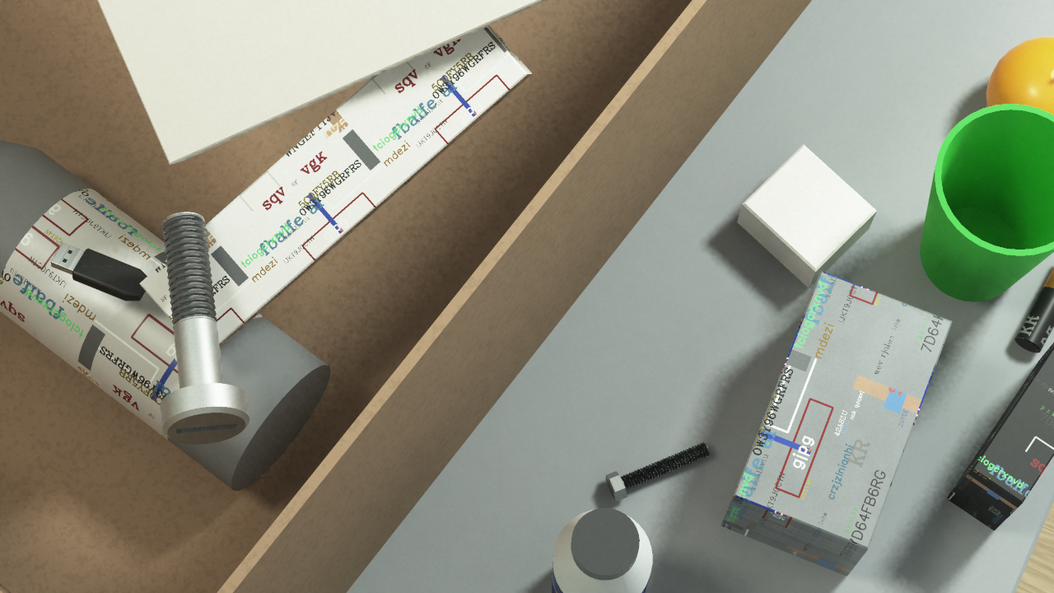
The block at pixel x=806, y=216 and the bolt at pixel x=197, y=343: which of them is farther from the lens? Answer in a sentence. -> The block lies farther out.
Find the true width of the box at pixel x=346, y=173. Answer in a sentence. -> It measures about 46 millimetres.
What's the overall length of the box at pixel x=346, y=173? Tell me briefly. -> Around 174 millimetres, longest side.
